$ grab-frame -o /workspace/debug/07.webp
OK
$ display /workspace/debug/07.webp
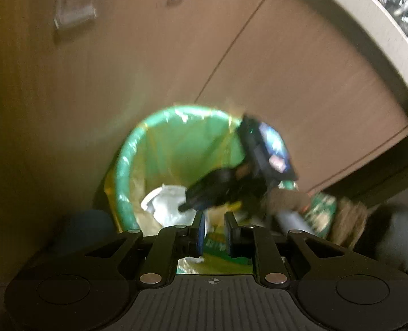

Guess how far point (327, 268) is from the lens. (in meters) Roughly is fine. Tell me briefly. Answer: Point (327, 268) sits 0.06 m from the camera.
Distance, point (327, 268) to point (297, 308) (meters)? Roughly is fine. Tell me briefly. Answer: The Euclidean distance from point (327, 268) to point (297, 308) measures 0.02 m.
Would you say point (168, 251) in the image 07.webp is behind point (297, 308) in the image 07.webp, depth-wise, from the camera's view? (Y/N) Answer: Y.
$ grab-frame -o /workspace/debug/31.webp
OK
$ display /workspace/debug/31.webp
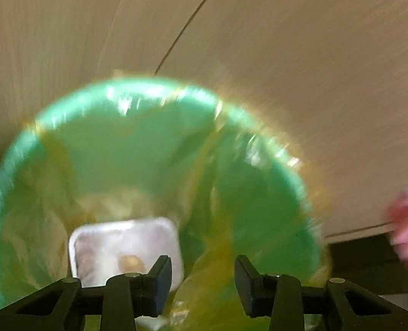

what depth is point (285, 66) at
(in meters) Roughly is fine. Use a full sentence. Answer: Seen from the camera, point (285, 66) lies at a depth of 0.24 m.
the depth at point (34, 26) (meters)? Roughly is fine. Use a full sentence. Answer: Relative to the camera, point (34, 26) sits at a depth of 0.13 m.
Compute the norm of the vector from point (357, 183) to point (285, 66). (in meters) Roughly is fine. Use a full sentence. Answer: Taking depth into account, point (357, 183) and point (285, 66) are 0.18 m apart.
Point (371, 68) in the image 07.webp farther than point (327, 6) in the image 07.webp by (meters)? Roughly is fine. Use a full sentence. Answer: The range offset of point (371, 68) in the image 07.webp beyond point (327, 6) in the image 07.webp is 0.03 m.
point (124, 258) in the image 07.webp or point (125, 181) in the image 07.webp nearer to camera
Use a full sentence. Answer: Of point (124, 258) in the image 07.webp and point (125, 181) in the image 07.webp, the one in front from the camera's view is point (124, 258) in the image 07.webp.
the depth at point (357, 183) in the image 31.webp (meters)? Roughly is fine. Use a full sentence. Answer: From the lens, point (357, 183) in the image 31.webp is about 0.31 m away.
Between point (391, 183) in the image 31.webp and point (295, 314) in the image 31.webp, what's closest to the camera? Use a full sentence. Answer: From the camera's viewpoint, the closer of point (391, 183) in the image 31.webp and point (295, 314) in the image 31.webp is point (295, 314) in the image 31.webp.
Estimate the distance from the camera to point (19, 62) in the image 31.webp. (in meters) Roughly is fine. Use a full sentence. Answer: From the lens, point (19, 62) in the image 31.webp is about 0.15 m away.
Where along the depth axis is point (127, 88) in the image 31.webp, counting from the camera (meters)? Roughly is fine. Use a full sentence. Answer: The camera is separated from point (127, 88) in the image 31.webp by 0.25 m.
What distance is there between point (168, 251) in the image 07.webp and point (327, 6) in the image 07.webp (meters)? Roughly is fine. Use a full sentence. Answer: A string stretched from point (168, 251) in the image 07.webp to point (327, 6) in the image 07.webp would measure 0.35 m.
